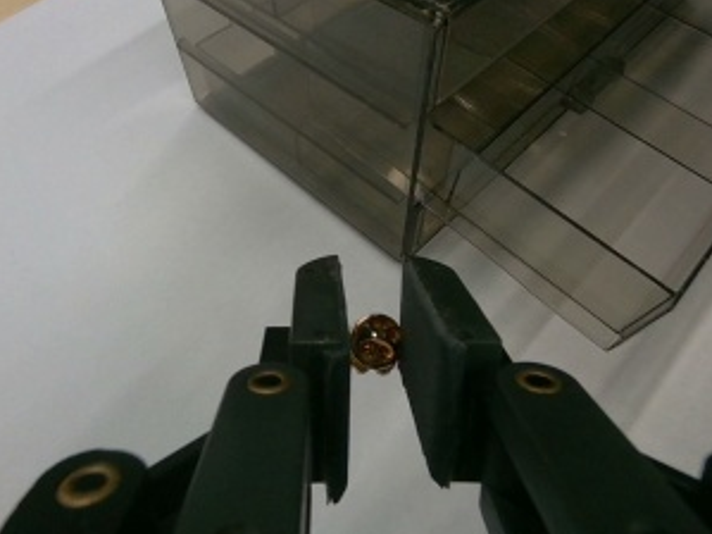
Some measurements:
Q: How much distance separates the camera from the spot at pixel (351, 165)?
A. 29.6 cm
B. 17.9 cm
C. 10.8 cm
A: B.
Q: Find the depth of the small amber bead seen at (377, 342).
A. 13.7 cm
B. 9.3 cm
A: B.
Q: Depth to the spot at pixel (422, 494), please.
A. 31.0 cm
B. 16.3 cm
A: B.
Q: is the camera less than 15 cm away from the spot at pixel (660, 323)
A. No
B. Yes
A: A.
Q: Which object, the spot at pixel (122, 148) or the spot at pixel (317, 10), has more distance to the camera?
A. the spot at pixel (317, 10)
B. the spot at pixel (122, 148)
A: B.
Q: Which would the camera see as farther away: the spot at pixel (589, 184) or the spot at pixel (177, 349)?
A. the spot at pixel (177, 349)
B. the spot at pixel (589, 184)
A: B.
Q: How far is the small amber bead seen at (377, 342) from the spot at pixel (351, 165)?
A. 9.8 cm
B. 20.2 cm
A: A.
